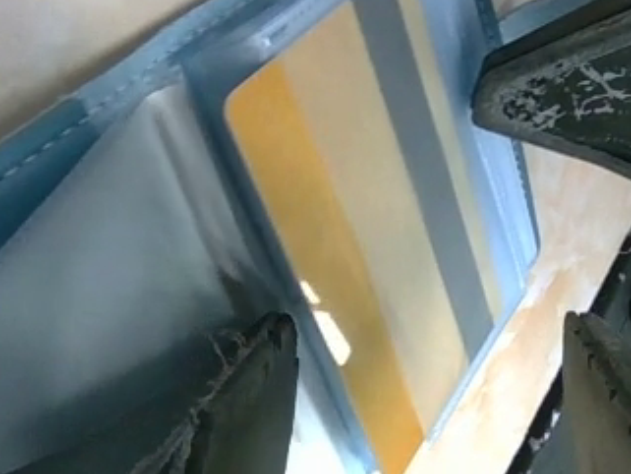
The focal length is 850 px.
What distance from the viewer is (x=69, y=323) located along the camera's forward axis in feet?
0.398

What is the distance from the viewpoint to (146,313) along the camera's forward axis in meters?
0.130

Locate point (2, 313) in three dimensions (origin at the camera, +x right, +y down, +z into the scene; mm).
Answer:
(-39, 10, 114)

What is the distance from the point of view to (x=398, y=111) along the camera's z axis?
0.510ft

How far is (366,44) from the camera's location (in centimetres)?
14.6

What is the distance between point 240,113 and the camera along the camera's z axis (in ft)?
0.419

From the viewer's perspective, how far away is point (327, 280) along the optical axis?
0.147 metres

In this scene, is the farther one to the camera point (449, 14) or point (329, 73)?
point (449, 14)

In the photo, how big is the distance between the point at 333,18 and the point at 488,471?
0.138 metres

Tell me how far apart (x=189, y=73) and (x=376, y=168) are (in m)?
0.040

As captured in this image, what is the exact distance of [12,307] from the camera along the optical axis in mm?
115

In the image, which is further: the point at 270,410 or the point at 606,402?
the point at 270,410

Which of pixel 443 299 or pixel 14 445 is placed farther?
pixel 443 299

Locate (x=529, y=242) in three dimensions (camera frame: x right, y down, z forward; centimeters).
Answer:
(5.4, 0.1, 20.9)

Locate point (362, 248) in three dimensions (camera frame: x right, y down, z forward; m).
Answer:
(0.009, 0.002, 0.152)

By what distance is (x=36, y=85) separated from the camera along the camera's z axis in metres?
0.118

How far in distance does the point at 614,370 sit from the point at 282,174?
0.059 metres

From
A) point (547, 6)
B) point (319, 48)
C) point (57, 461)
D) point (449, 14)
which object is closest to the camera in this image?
point (57, 461)

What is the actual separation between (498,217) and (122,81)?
3.80 inches

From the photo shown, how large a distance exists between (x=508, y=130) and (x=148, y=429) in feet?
0.337

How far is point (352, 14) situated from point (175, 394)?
70mm

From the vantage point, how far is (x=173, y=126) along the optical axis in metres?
0.128

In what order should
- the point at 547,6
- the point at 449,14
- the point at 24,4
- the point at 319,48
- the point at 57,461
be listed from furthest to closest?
the point at 547,6 > the point at 449,14 > the point at 319,48 > the point at 24,4 > the point at 57,461
